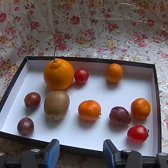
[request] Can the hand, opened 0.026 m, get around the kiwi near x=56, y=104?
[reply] No
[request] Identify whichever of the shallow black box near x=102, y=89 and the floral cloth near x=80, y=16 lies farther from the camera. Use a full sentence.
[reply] Depth comparison of the shallow black box near x=102, y=89 and the floral cloth near x=80, y=16: the farther is the floral cloth.
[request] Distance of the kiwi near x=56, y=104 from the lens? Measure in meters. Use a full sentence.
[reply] The camera is separated from the kiwi near x=56, y=104 by 0.306 m.
